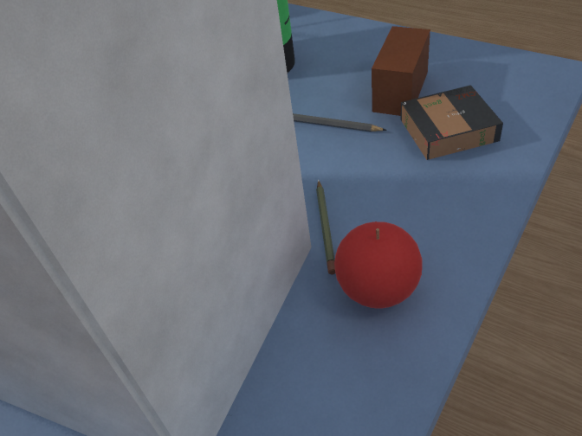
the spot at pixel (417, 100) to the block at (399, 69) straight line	1.6 inches
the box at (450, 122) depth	23.5 inches
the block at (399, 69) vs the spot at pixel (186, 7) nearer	The spot at pixel (186, 7)
